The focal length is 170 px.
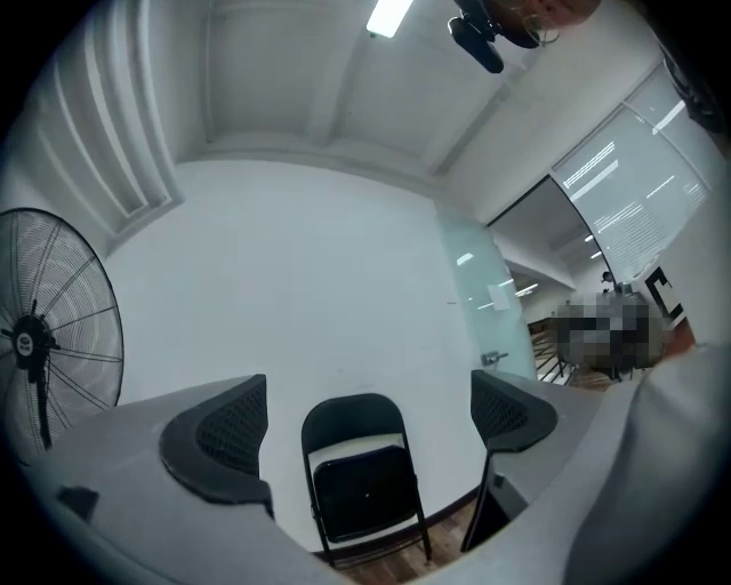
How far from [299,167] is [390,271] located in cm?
111.4

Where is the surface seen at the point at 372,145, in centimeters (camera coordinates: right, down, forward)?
(4.4, -188.9, 183.3)

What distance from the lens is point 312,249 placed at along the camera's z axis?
36.33 inches

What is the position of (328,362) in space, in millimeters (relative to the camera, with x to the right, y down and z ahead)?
(-185, 320, 737)

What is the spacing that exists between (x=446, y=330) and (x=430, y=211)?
1.102m

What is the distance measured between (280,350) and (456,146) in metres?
2.977

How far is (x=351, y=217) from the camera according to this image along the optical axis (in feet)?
3.652

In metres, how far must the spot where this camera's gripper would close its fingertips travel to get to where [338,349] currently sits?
0.716

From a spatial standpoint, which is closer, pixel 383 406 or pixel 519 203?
pixel 383 406

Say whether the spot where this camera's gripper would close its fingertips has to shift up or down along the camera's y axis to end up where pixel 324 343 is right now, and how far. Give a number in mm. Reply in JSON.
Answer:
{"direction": "down", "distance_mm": 184}

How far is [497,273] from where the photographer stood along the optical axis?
1.411 m

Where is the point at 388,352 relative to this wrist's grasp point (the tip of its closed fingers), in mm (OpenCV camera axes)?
(91, 257, 744)

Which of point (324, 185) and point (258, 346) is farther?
point (324, 185)

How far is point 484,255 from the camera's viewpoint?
4.758 feet

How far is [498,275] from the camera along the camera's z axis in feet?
4.605

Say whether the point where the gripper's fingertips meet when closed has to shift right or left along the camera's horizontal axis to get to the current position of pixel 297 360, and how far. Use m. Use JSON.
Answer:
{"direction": "left", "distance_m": 0.322}

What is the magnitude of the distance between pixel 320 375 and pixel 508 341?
4.450ft

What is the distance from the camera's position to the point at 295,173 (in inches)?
43.84

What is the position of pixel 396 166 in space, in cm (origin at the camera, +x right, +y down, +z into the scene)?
(34.0, -156.7, 185.7)

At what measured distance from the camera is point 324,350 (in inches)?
29.66

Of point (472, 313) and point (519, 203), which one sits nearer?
point (472, 313)

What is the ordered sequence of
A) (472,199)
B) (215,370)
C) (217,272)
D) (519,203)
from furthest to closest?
(472,199)
(519,203)
(217,272)
(215,370)

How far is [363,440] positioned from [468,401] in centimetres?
70.4

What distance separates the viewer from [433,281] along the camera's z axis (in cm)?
115.3

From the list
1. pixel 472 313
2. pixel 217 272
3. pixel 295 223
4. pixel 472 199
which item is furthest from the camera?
pixel 472 199

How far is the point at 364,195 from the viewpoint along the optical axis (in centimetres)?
125.6

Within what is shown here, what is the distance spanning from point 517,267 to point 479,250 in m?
1.773
